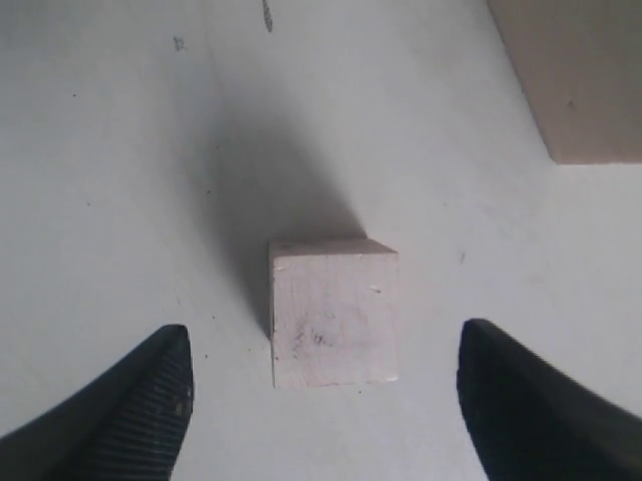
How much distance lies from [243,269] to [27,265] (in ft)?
0.241

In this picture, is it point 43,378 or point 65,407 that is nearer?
point 65,407

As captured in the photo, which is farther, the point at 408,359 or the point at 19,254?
the point at 408,359

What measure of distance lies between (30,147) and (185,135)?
0.167ft

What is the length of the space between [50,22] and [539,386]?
177mm

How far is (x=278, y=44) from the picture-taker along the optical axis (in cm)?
17.5

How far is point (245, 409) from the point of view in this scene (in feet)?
0.616

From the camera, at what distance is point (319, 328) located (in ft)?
0.484

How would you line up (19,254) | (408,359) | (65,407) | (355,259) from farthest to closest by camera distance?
(408,359)
(19,254)
(355,259)
(65,407)

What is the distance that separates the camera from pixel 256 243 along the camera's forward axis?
0.182m

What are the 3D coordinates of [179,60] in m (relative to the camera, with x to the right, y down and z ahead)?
(-0.049, -0.055, 0.172)

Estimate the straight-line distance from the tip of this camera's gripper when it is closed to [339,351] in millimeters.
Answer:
30

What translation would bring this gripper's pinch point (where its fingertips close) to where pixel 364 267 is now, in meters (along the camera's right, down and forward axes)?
(0.012, -0.020, 0.028)

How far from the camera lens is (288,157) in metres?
0.180

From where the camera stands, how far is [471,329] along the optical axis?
110 millimetres

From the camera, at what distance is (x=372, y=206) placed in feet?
0.610

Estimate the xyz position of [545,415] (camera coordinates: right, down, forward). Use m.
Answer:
(0.036, 0.031, 0.079)

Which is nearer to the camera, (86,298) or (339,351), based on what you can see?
(339,351)

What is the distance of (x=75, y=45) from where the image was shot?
167 mm

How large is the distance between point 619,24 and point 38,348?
0.208 metres

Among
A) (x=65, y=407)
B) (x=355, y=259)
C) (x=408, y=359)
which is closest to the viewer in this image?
(x=65, y=407)

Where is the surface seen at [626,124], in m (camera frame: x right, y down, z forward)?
(0.091, -0.029, 0.148)

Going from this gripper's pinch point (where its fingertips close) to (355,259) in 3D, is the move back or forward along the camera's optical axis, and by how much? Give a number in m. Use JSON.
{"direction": "forward", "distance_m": 0.028}

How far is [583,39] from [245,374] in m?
0.158

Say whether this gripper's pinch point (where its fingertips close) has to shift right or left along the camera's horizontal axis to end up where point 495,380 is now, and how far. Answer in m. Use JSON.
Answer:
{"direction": "right", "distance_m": 0.033}

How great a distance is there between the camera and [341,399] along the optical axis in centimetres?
19.2

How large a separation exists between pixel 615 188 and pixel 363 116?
0.106 m
